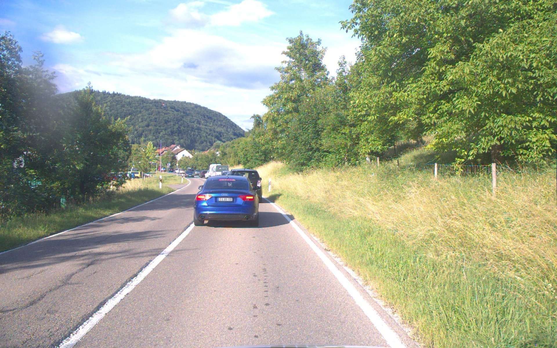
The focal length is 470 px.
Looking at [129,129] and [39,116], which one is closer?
[39,116]

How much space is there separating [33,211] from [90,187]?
333 inches

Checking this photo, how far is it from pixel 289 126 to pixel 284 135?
46.9 inches

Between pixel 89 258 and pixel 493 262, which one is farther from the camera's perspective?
pixel 89 258

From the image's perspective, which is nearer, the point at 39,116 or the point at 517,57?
the point at 517,57

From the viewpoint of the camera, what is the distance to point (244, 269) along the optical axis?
7.53 m

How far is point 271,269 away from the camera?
24.2 ft

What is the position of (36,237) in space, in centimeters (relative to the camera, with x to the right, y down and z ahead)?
(-548, 141, 1043)

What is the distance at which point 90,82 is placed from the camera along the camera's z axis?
72.6 ft

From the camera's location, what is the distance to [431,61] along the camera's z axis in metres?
13.7

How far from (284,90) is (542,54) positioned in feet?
115

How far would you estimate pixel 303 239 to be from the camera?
36.2ft

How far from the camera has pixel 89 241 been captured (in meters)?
10.2

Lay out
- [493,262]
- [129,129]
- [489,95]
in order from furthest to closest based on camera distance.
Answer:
[129,129]
[489,95]
[493,262]

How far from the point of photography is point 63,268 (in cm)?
726

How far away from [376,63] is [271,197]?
11.4 metres

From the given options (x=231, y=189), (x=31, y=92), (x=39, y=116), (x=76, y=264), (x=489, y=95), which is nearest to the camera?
(x=76, y=264)

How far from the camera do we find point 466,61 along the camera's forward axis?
1328cm

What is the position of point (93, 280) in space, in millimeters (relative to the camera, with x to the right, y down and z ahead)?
(-2645, 1447, 6522)

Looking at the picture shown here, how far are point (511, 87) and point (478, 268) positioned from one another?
300 inches

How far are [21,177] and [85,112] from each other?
27.0 feet

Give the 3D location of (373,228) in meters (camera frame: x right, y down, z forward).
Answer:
(2.10, 1.28, 10.91)

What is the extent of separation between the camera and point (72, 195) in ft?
68.5
